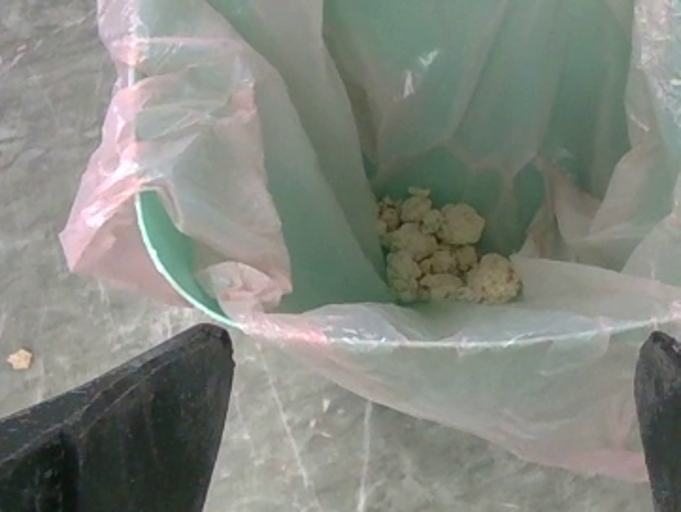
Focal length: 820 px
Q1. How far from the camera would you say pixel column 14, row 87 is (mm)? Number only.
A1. 578

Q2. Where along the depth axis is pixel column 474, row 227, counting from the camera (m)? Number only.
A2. 0.484

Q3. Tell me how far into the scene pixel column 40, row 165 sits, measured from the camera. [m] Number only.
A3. 0.558

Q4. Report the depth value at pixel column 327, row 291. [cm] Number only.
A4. 33.1

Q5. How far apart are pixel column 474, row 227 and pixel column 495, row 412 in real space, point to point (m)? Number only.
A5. 0.253

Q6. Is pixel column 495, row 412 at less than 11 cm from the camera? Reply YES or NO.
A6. NO.

